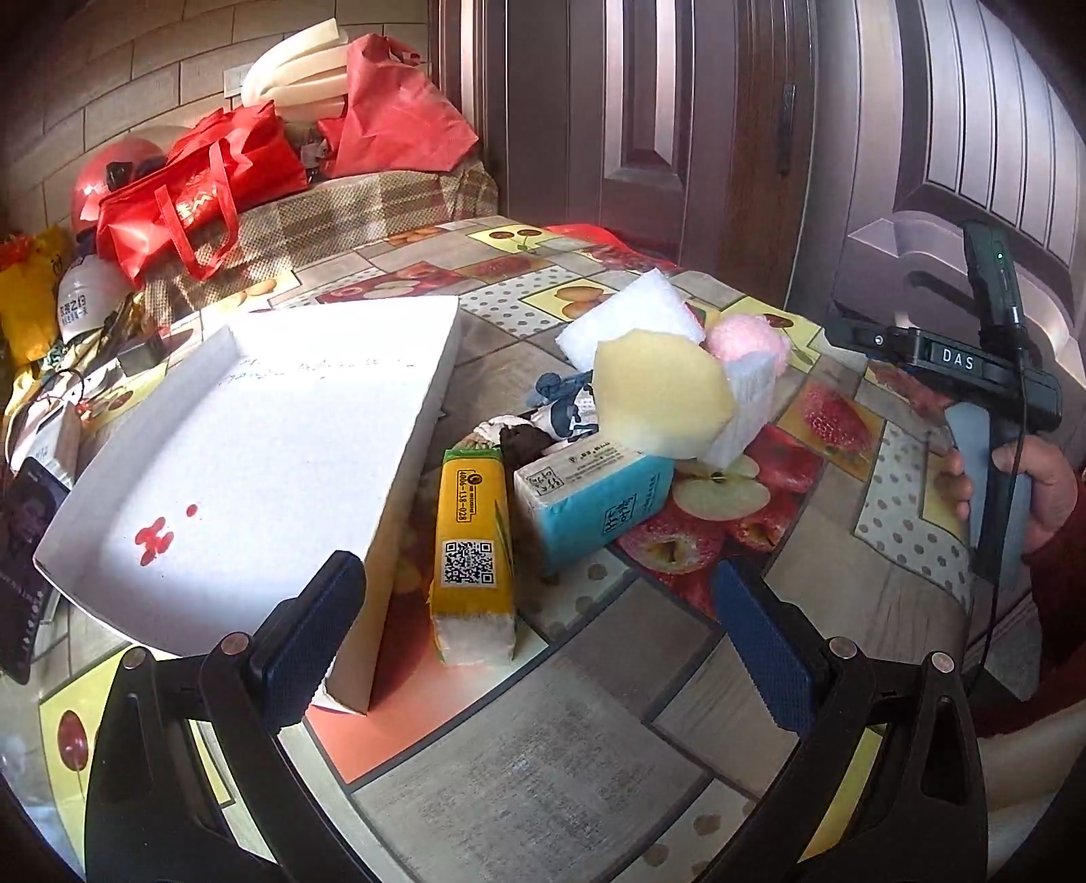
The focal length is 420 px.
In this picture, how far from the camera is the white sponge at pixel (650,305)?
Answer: ~21.8 cm
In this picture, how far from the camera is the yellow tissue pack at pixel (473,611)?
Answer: ~11.6 cm
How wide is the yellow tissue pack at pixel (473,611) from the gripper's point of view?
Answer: ~2.5 cm
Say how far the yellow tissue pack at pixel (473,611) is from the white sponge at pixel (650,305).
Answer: ~18.3 cm
